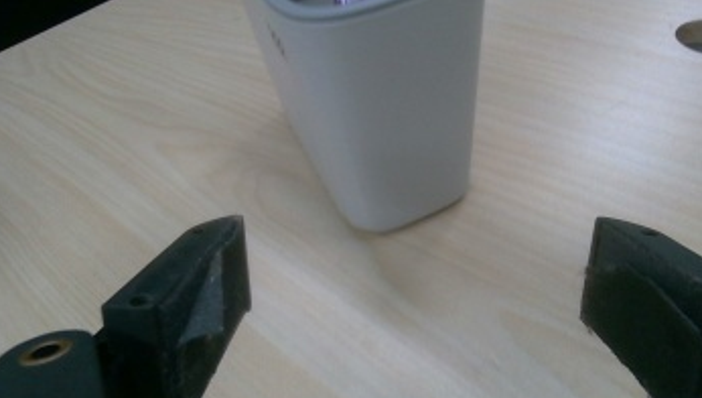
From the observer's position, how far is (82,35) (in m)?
0.45

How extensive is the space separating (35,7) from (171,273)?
59.9cm

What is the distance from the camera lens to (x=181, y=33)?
0.41 metres

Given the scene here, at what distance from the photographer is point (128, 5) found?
482 mm

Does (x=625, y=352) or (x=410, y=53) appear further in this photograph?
(x=410, y=53)

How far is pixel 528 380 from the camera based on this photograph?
16.2cm

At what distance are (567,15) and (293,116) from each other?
240 mm

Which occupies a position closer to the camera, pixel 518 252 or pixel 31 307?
pixel 518 252

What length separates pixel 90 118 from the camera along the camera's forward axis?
13.34 inches

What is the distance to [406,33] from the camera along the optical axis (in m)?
0.14

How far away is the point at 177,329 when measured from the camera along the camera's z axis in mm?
69

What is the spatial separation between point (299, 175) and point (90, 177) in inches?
5.56

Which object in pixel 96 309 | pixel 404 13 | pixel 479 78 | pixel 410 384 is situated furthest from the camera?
pixel 479 78

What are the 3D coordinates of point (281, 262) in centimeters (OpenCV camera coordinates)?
(-3.4, 3.2, 21.9)

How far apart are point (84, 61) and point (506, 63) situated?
35.9cm

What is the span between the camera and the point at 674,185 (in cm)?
20.9

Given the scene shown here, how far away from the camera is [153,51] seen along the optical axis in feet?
1.30

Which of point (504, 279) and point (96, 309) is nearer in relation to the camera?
point (504, 279)

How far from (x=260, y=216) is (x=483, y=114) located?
0.15m

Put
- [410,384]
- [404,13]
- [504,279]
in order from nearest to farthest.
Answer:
[404,13] → [410,384] → [504,279]

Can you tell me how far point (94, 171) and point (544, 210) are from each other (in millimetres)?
276

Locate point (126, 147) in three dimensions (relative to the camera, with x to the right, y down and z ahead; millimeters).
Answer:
(-151, -35, 308)

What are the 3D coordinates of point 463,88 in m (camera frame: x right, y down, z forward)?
(0.044, -0.042, 0.168)
